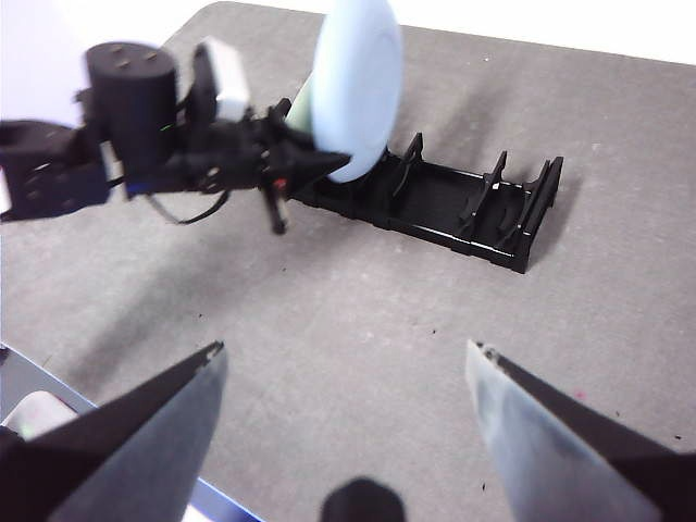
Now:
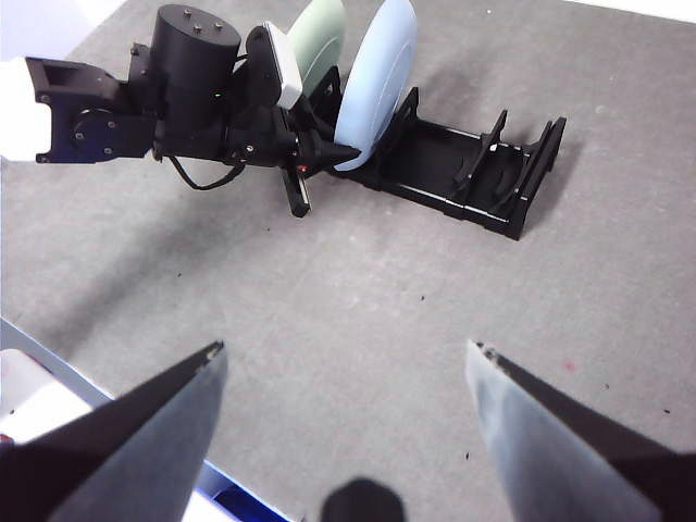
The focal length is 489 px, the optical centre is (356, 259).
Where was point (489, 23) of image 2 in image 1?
[487, 70]
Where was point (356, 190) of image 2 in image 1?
[366, 230]
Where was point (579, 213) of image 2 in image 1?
[581, 246]
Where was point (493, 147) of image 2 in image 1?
[495, 185]
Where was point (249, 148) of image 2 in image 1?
moved
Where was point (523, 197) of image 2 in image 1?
[526, 232]
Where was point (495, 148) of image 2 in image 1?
[497, 186]
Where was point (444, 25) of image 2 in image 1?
[444, 74]
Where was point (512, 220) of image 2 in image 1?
[517, 254]
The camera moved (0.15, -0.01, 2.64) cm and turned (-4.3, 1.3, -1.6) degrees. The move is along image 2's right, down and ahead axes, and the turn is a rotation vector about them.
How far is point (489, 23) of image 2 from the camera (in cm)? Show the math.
In image 1: (487, 70)
Lens distortion: small
Without the rotation = (487, 70) rotated by (4.3, -1.3, 1.6) degrees = (485, 32)
Shift in y = 32 - 23 = 9 px, too small to triangulate
Depth ≈ 73.6 cm
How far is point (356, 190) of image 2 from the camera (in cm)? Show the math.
In image 1: (366, 230)
Lens distortion: small
Without the rotation = (366, 230) rotated by (4.3, -1.3, 1.6) degrees = (356, 193)
Shift in y = 193 - 190 = 3 px, too small to triangulate
Depth ≈ 62.7 cm
